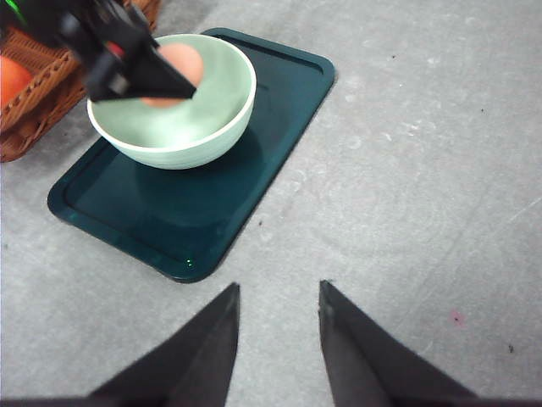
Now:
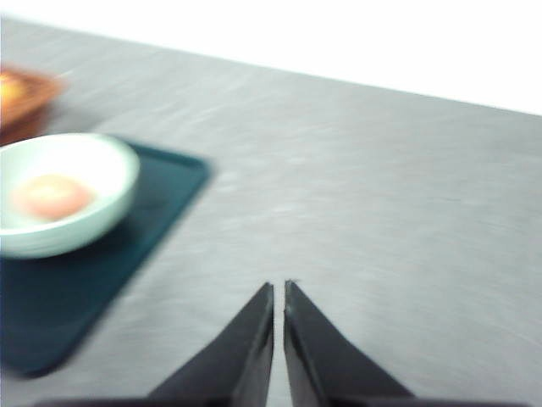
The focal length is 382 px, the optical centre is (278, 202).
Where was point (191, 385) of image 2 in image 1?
on the gripper
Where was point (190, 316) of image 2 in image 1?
[319, 240]
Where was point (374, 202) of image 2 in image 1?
[523, 123]
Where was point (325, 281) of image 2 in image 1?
[457, 216]
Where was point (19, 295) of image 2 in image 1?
[168, 204]
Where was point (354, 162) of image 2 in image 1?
[503, 66]
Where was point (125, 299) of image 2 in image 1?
[259, 216]
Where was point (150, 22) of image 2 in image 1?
out of view
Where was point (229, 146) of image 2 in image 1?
[353, 40]
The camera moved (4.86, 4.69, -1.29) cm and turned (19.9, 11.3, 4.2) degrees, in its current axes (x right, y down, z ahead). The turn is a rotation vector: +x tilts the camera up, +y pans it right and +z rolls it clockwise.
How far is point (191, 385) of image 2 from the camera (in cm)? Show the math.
Same point in image 1: it moves with the camera, so can't triangulate
Depth by eye ≈ 7.0 cm
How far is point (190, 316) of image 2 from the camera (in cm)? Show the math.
Same point in image 1: (319, 240)
Lens distortion: small
Without the rotation = (319, 240) rotated by (-19.9, -11.3, -4.2) degrees = (251, 384)
Disparity in y = 384 - 316 = 68 px
Pixels from centre = 384 - 202 = 182 px
Depth = (focal length × move down - pixels from centre × move ahead) / disparity = (382 × 4.69 - 182 × (-1.29)) / 68 = (1791.58 - (-234.78)) / 68 = 2026.36 / 68 = 29.8 cm
